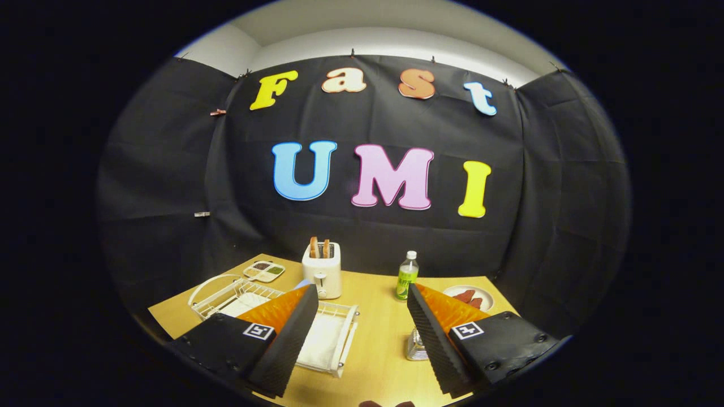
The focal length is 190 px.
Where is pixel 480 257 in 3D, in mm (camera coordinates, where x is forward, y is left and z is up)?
(813, -594, -278)

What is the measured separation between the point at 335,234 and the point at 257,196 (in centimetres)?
45.4

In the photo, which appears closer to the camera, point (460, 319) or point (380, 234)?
point (460, 319)

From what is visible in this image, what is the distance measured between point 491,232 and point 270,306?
993mm

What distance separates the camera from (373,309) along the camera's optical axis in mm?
521

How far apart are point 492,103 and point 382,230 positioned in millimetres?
1040

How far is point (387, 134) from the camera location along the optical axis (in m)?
0.752

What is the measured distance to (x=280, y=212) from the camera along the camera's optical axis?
81.2 cm

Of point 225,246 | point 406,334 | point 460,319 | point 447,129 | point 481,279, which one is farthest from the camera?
point 225,246

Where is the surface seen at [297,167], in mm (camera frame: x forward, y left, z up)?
(779, 315, 230)

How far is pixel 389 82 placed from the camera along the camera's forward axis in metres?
0.714

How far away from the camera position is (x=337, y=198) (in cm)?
79.1

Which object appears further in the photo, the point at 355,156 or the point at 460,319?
the point at 355,156

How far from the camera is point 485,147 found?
737 millimetres

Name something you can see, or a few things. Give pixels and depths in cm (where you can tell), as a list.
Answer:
- green-labelled bottle (406, 276): 52.7 cm
- small shiny metal basket (417, 346): 29.0 cm
- divided condiment dish (264, 271): 62.6 cm
- wooden table (376, 350)
- small plate (469, 296): 52.5 cm
- white wire dish rack (346, 333)

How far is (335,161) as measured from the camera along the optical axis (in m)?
0.772

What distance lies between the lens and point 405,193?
0.779 metres

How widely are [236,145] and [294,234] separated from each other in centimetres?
66.7
